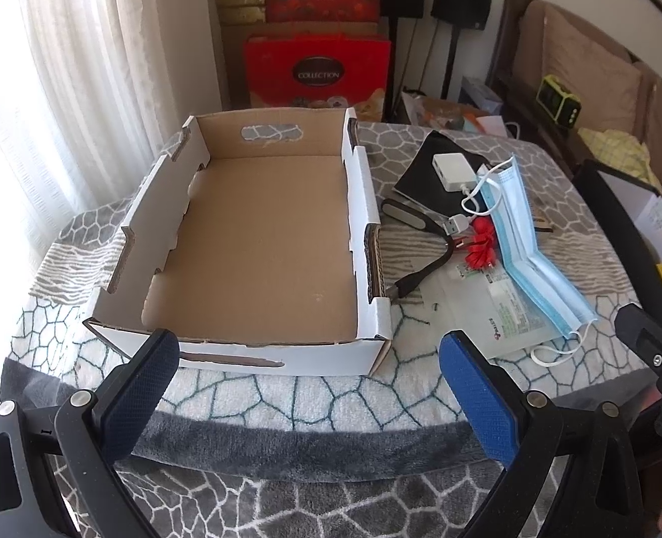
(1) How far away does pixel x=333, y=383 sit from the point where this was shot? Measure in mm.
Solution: ~197mm.
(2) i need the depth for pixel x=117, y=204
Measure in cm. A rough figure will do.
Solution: ~38cm.
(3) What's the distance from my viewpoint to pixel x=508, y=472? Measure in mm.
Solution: ~46mm.
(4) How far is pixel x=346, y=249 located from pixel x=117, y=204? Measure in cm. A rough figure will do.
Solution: ~36cm.
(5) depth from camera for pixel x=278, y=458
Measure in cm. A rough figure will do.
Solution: ~16cm.
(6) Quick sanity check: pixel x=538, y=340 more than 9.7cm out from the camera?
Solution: Yep.
